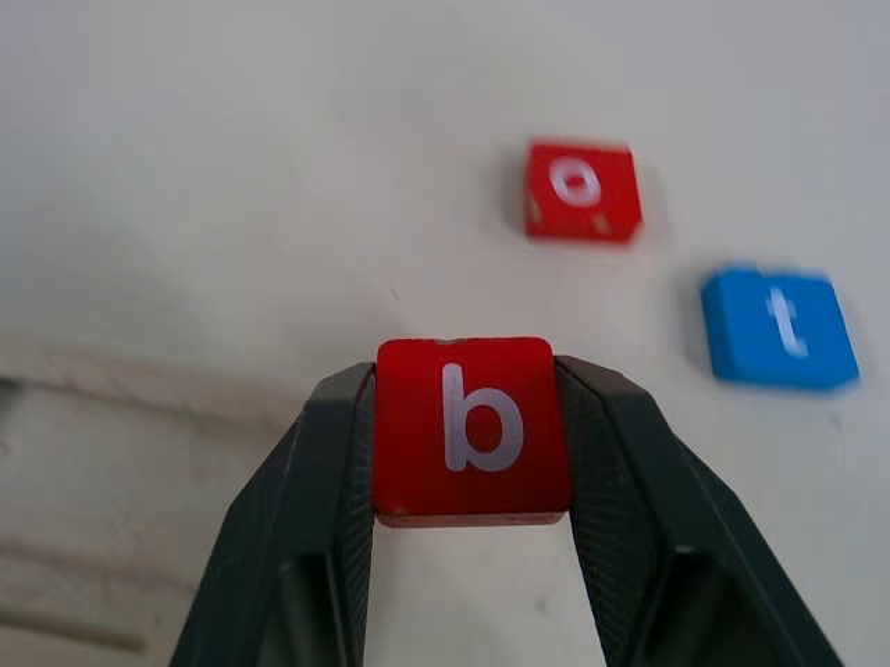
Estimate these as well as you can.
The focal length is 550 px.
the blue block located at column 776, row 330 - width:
35 mm
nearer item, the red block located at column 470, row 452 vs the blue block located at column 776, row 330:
the red block
